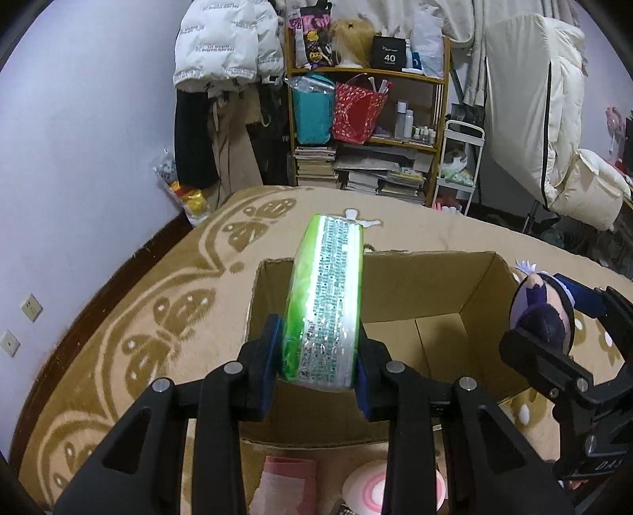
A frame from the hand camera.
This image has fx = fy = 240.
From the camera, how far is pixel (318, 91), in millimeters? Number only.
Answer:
836
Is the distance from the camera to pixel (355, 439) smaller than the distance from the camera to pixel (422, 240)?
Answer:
Yep
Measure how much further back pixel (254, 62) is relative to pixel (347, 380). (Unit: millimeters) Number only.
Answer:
546
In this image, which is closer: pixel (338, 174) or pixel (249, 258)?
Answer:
pixel (249, 258)
